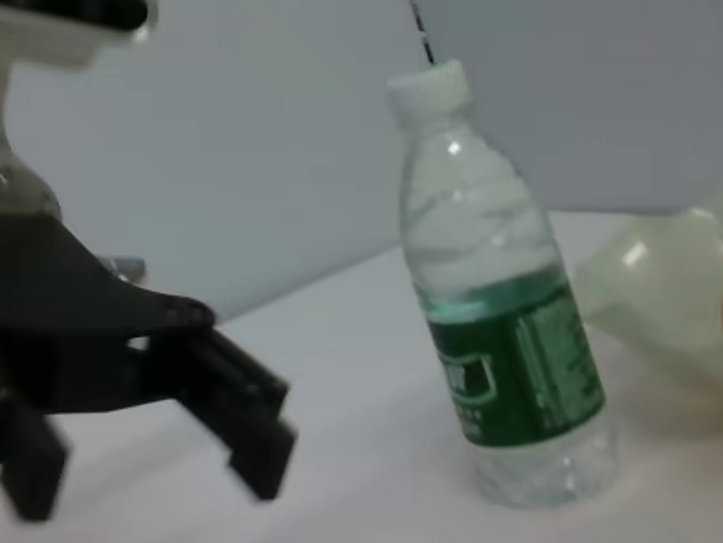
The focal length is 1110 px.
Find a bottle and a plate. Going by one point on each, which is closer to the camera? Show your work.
Bottle: at (511, 342), depth ≈ 43.4 cm
Plate: at (685, 303), depth ≈ 55.3 cm
Depths: 43.4 < 55.3
Closer to the camera: bottle
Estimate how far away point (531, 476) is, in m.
0.443
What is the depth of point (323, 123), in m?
0.954
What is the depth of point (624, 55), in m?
0.781
